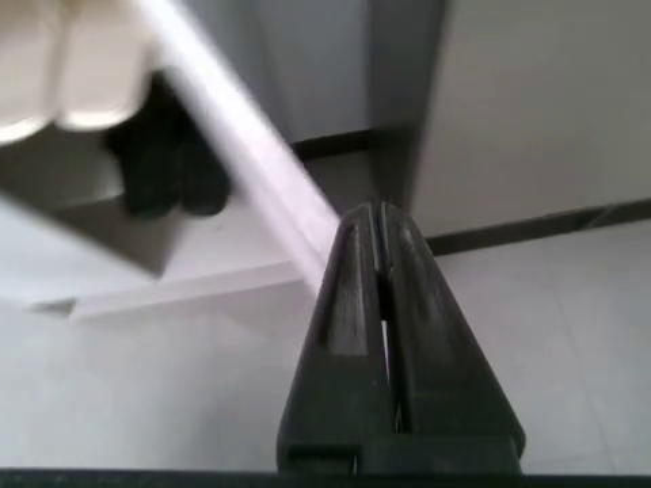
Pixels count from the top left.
### Depth estimate for the spot at (x=545, y=170), please. Measure in cm.
approximately 62.1 centimeters

### Depth-wise, which is further back, the spot at (x=69, y=454) or the spot at (x=436, y=90)?
the spot at (x=69, y=454)

### Figure out the depth difference between the spot at (x=163, y=231) and the closer spot at (x=543, y=88)
Measure in cm.
approximately 45.2 centimeters

### What depth does the camera see the spot at (x=639, y=103) at, in cm?
approximately 49.2 centimeters

### Let me know the depth of the spot at (x=434, y=138). Measure in cm.
approximately 49.4 centimeters

